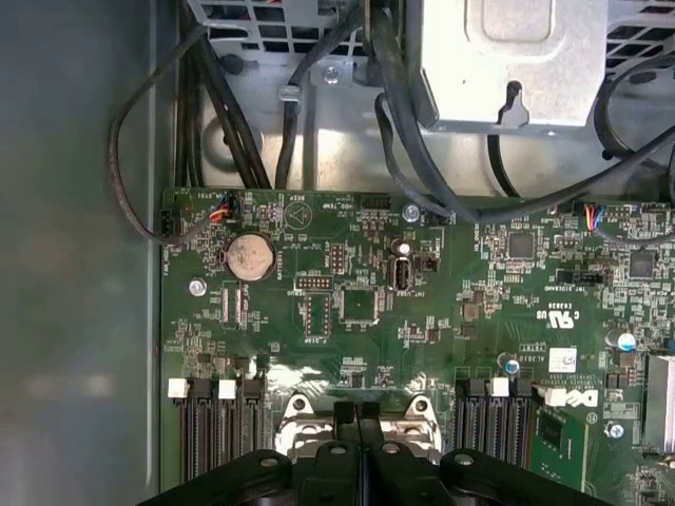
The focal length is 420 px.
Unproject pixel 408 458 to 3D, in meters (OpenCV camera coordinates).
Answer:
(0.019, 0.052, 0.108)

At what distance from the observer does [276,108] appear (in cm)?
20.1

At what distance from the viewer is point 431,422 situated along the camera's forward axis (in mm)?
190

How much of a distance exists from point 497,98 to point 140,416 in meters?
0.176

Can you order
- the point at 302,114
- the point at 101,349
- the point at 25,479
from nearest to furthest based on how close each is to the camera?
the point at 25,479, the point at 101,349, the point at 302,114

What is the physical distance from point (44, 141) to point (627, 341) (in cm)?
23.1

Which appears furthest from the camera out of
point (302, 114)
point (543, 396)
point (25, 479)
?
point (302, 114)

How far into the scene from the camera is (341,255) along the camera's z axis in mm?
188

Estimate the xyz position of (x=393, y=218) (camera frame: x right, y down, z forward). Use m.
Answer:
(0.026, -0.018, 0.189)

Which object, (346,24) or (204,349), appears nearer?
(346,24)

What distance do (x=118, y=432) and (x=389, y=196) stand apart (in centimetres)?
14.3

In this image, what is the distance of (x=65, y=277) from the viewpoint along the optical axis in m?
0.119

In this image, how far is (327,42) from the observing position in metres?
0.170

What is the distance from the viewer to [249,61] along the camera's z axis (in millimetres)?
197

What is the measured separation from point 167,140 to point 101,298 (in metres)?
0.083

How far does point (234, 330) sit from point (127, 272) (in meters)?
0.052

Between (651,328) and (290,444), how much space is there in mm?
176

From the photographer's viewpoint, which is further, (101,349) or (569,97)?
(101,349)

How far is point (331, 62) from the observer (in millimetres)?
194

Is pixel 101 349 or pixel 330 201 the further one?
pixel 330 201

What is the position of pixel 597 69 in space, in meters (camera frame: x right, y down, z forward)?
(0.067, -0.049, 0.106)

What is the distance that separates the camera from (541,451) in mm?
180

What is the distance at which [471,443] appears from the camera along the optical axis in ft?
0.629
